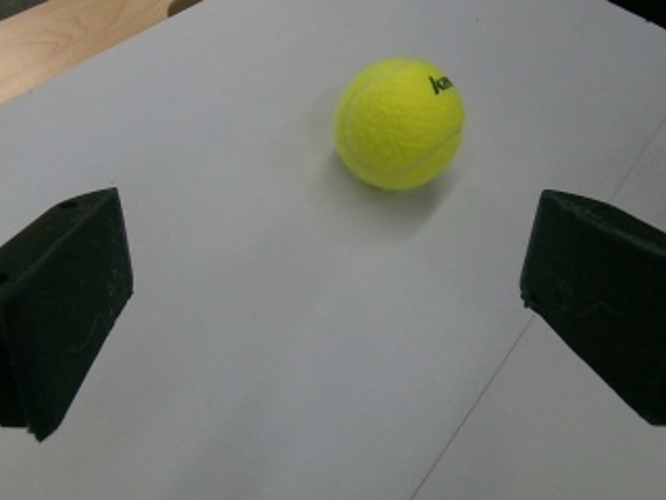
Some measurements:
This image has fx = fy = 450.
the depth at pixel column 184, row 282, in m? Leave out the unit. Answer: 0.212
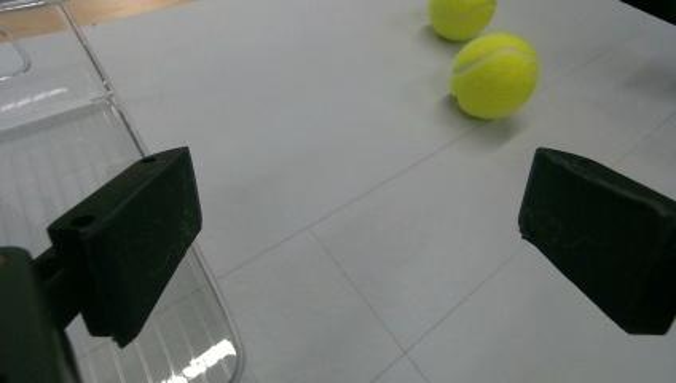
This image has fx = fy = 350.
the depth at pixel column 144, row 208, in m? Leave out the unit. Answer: 0.071
